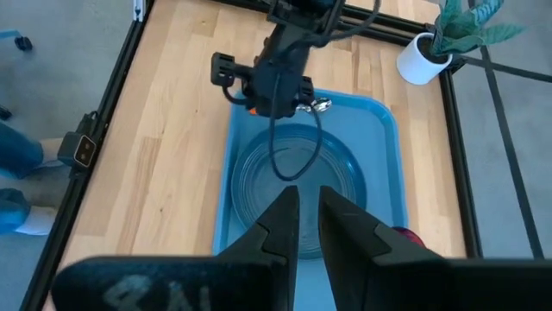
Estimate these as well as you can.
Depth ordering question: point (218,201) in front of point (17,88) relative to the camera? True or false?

True

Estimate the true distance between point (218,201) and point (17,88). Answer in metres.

1.40

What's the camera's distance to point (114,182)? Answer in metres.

0.47

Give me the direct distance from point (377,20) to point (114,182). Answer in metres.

0.72

